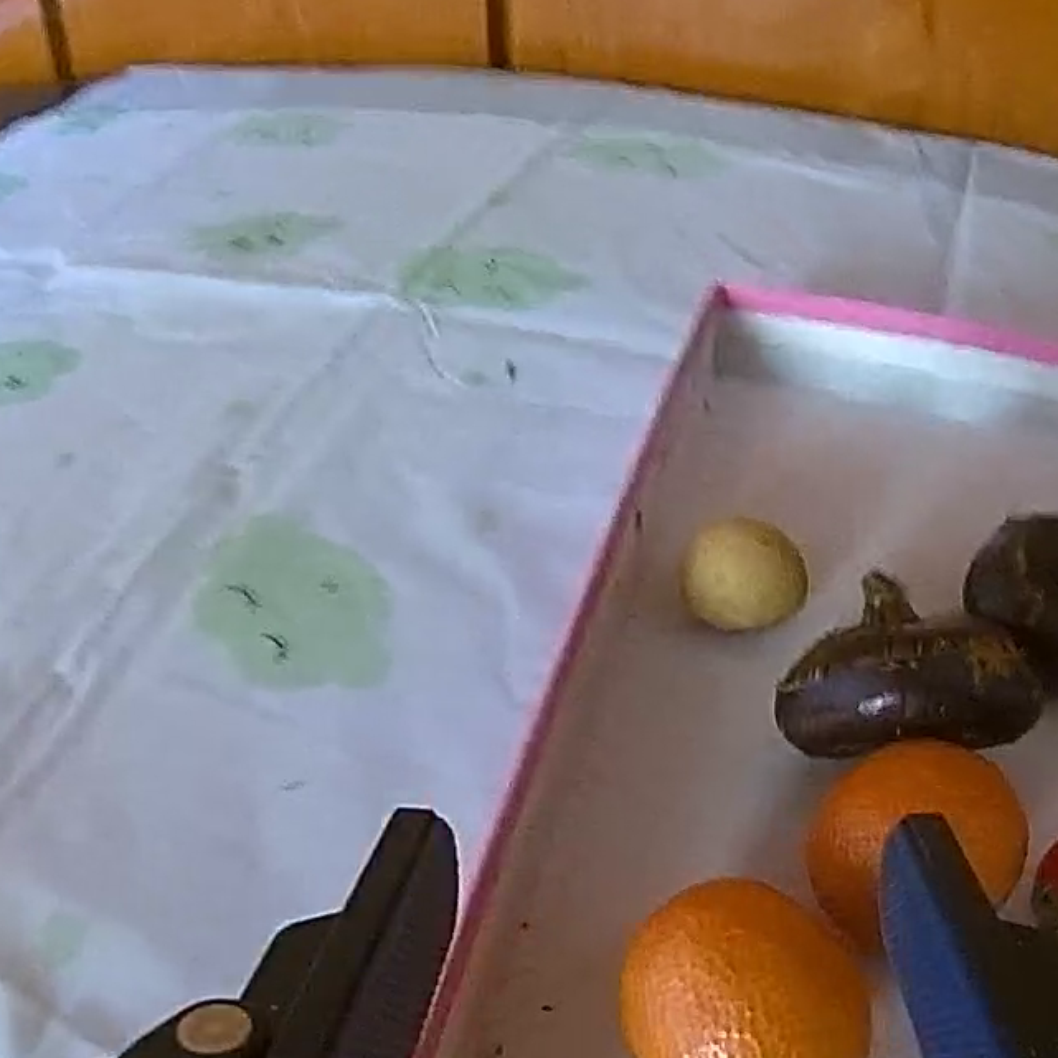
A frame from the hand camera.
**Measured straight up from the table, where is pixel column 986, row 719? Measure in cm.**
around 3.7cm

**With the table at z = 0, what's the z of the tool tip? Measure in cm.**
around 6.6cm

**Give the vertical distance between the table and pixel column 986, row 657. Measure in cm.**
around 4.4cm

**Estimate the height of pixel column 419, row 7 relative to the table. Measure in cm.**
around 3.4cm

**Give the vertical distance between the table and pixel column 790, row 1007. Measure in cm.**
around 3.8cm

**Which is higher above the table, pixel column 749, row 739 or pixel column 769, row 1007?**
pixel column 769, row 1007

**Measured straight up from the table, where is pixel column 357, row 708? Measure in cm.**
around 0.0cm

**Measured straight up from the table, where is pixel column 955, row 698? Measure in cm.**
around 4.0cm

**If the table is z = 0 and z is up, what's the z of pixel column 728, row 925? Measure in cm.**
around 4.0cm

